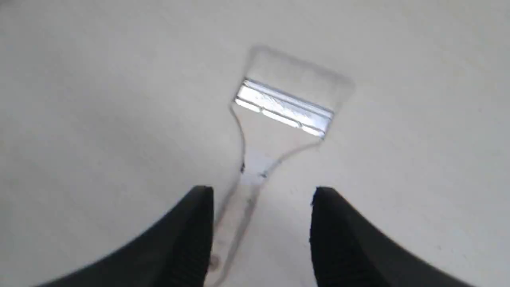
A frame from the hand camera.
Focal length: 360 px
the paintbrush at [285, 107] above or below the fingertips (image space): above
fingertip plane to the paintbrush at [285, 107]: 229 mm
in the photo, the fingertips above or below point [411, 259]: above
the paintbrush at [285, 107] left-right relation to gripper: right
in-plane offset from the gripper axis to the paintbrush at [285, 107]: right: 25 mm, then down: 34 mm
